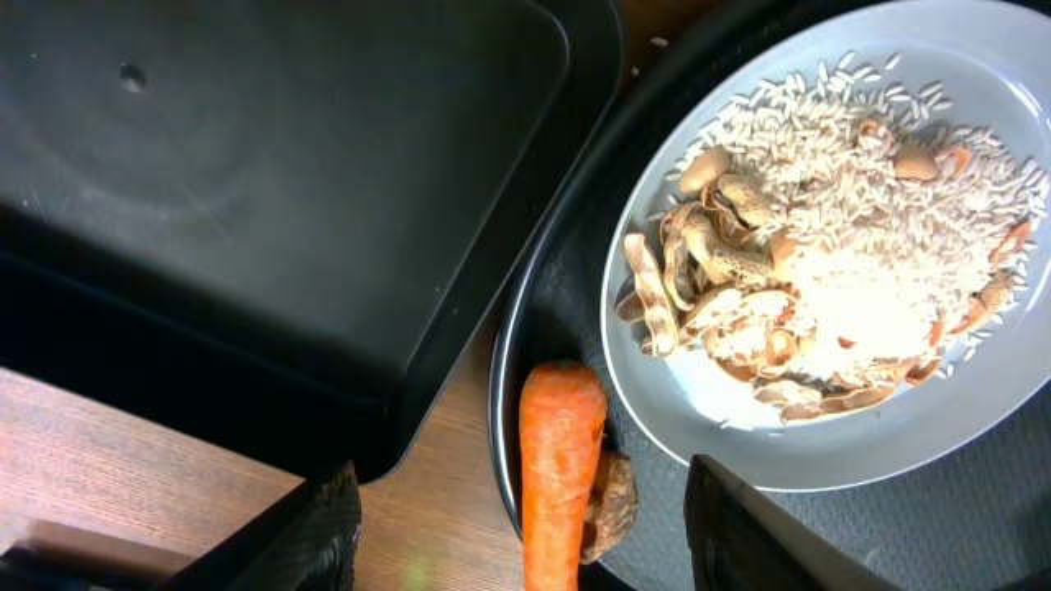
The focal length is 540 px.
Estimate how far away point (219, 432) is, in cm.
18.3
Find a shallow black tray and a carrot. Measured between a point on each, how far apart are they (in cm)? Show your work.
Shallow black tray: at (286, 161), depth ≈ 18.5 cm
Carrot: at (564, 396), depth ≈ 19.5 cm
Offset in the image plane ≈ 12.8 cm
Depth offset = 19.5 - 18.5 = 1.0 cm
Distance = √(offset in the image plane² + depth offset²) = √(12.8² + 1.0²) = 12.8 cm
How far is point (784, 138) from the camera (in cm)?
18.0
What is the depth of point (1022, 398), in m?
0.21
